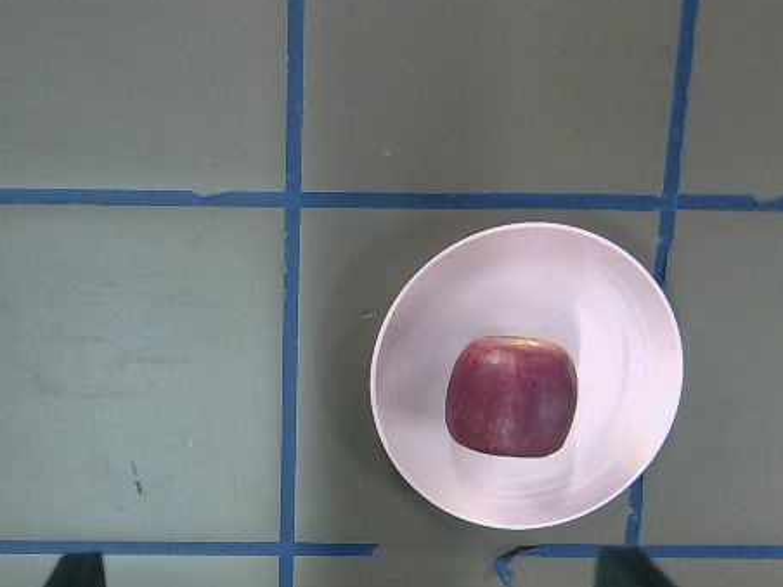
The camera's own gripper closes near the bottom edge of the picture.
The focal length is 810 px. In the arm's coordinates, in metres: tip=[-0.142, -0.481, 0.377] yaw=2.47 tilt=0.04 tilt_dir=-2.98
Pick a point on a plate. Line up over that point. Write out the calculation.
Plate: pixel (595, 300)
Where the gripper would land: (306, 332)
Offset right in the picture ≈ 0.181 m
Offset up in the picture ≈ 0.018 m
Picture right, in the arm's axes = (cos(yaw), sin(yaw)) = (cos(2.47), sin(2.47)) = (-0.783, 0.622)
Picture up, in the arm's axes = (-sin(yaw), cos(yaw)) = (-0.622, -0.783)
Move = offset right * picture right + offset up * picture up = 0.181 * (-0.783, 0.622) + 0.018 * (-0.622, -0.783) = (-0.153, 0.098) m
New position = tip + move = (-0.142, -0.481) + (-0.153, 0.098) = (-0.295, -0.383) m
Distance to move = sqrt((-0.153)^2 + 0.098^2) = 0.182 m
Lined up before the move (within 0.02 m)? 0.182 >= 0.02, so no
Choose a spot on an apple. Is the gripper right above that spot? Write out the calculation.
Apple: pixel (511, 395)
Where the gripper would land: (306, 332)
Offset right in the picture ≈ 0.113 m
Offset up in the picture ≈ -0.029 m
Picture right, in the arm's axes = (cos(yaw), sin(yaw)) = (cos(2.47), sin(2.47)) = (-0.783, 0.622)
Picture up, in the arm's axes = (-sin(yaw), cos(yaw)) = (-0.622, -0.783)
Move = offset right * picture right + offset up * picture up = 0.113 * (-0.783, 0.622) + (-0.029) * (-0.622, -0.783) = (-0.070, 0.093) m
New position = tip + move = (-0.142, -0.481) + (-0.070, 0.093) = (-0.212, -0.388) m
Distance to move = sqrt((-0.070)^2 + 0.093^2) = 0.116 m
Lined up (within 0.02 m)? 0.116 >= 0.02, so no
